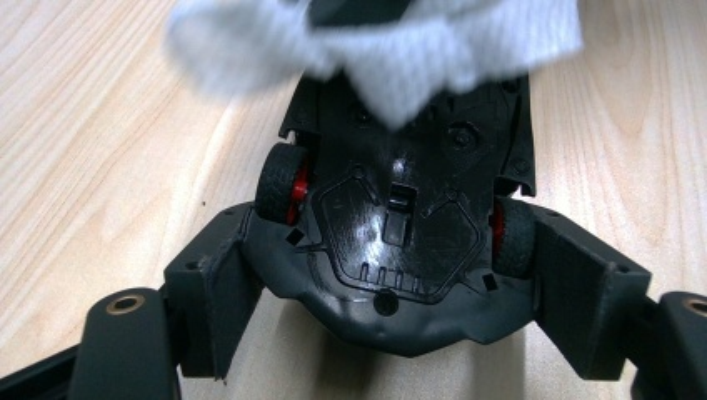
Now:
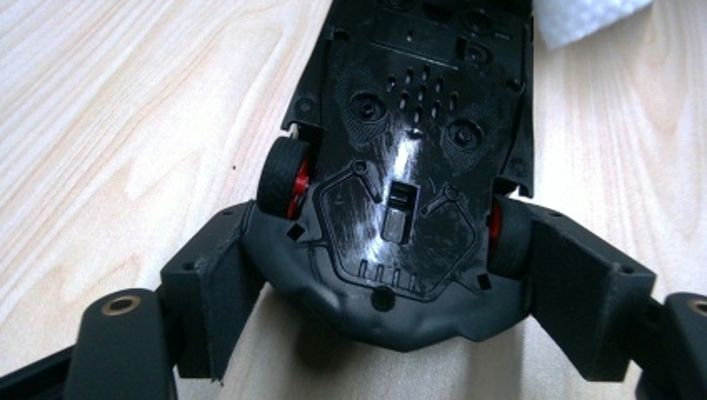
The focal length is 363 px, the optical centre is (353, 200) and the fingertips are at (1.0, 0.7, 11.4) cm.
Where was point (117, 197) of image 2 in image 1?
[93, 241]
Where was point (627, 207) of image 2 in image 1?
[592, 217]
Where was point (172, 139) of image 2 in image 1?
[145, 179]
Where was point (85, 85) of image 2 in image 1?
[63, 132]
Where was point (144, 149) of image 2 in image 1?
[118, 191]
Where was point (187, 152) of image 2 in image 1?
[159, 191]
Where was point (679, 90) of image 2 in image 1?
[644, 91]
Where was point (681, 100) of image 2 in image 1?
[646, 102]
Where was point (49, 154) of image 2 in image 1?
[28, 202]
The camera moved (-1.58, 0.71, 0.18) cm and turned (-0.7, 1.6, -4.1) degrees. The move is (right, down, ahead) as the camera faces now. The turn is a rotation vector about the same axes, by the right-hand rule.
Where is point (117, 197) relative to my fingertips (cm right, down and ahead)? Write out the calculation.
Same point in image 1: (93, 241)
Lens distortion: small
Without the rotation = (93, 241) rotated by (0.7, -1.6, 4.1) degrees = (75, 218)
Shift in x = 75 − 117 = -42 px
Pixels from centre = 75 − 353 = -278 px
Depth = (focal length × move right − pixels from centre × move ahead) ÷ shift = (363 × (-1.58) − (-278) × 0.18) ÷ (-42) = (-573.54 − (-50.04)) ÷ (-42) = -523.5 ÷ (-42) = 12.5 cm
Right of the camera = (x − centre x) × depth ÷ focal length = (117 − 353) × 12.5 ÷ 363 = -8.1 cm
Down from the camera = (y − centre y) × depth ÷ focal length = (197 − 200) × 12.5 ÷ 363 = -0.1 cm
Offset = (right, down, depth) − fingertips = (-8.1, -0.1, 12.5) − (1.0, 0.7, 11.4) = (-9.1, -0.8, 1.1) cm
Between the fingers? no
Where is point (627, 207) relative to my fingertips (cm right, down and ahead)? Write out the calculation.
Same point in image 1: (592, 217)
Lens distortion: small
Without the rotation = (592, 217) rotated by (0.7, -1.6, 4.1) degrees = (576, 229)
Shift in x = 576 − 627 = -51 px
Pixels from centre = 576 − 353 = 223 px
Depth = (focal length × move right − pixels from centre × move ahead) ÷ shift = (363 × (-1.58) − 223 × 0.18) ÷ (-51) = (-573.54 − 40.14) ÷ (-51) = -613.68 ÷ (-51) = 12.0 cm
Right of the camera = (x − centre x) × depth ÷ focal length = (627 − 353) × 12.0 ÷ 363 = 9.1 cm
Down from the camera = (y − centre y) × depth ÷ focal length = (207 − 200) × 12.0 ÷ 363 = 0.2 cm
Offset = (right, down, depth) − fingertips = (9.1, 0.2, 12.0) − (1.0, 0.7, 11.4) = (8.1, -0.5, 0.6) cm
Between the fingers? no
